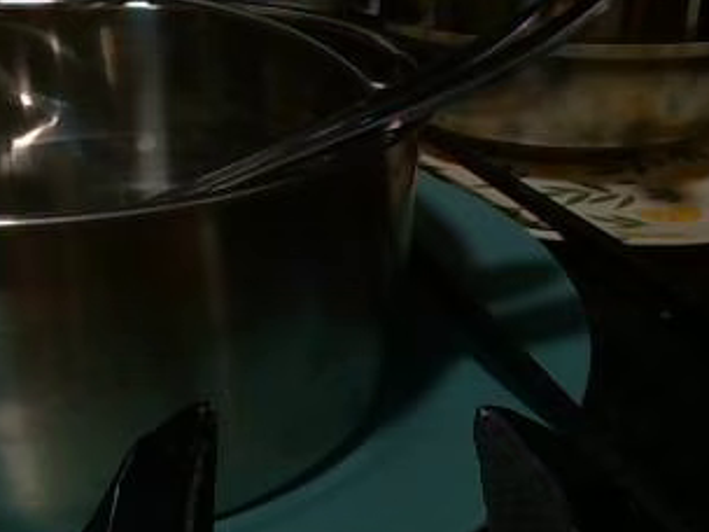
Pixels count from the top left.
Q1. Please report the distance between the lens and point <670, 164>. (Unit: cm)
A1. About 35 cm

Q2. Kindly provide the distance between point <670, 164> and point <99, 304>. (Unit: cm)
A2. About 26 cm

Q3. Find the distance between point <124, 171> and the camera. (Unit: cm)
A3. About 26 cm

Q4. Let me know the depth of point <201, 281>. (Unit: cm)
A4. About 15 cm

